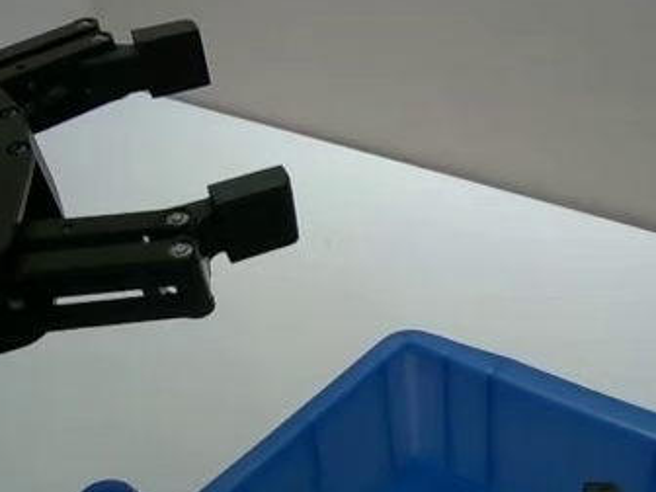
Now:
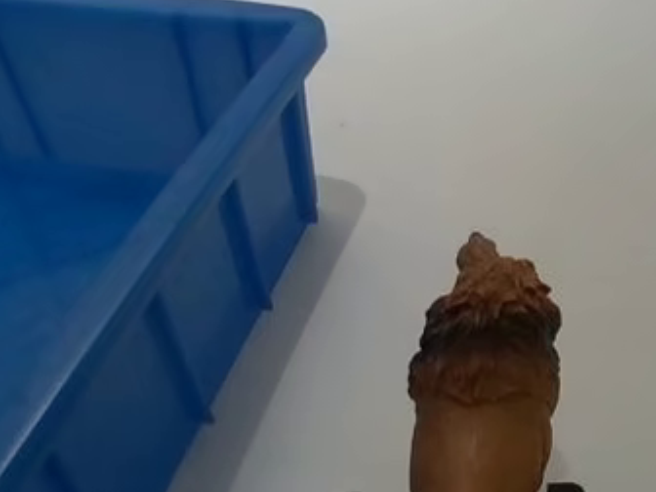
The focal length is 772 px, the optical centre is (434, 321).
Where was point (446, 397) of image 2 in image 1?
out of view
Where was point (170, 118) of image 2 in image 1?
out of view
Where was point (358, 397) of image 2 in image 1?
out of view
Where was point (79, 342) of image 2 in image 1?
out of view
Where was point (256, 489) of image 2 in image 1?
out of view
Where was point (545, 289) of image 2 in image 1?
out of view
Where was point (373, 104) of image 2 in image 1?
out of view
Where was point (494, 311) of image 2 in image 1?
out of view
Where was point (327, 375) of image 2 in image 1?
out of view
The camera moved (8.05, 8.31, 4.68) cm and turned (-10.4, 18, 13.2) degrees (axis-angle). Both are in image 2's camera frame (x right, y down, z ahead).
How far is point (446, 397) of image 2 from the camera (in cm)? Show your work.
Match in image 1: out of view, so can't triangulate
Depth by eye ≈ 16.3 cm
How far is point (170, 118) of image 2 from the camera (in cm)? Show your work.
Match in image 1: out of view, so can't triangulate
Depth by eye ≈ 28.2 cm
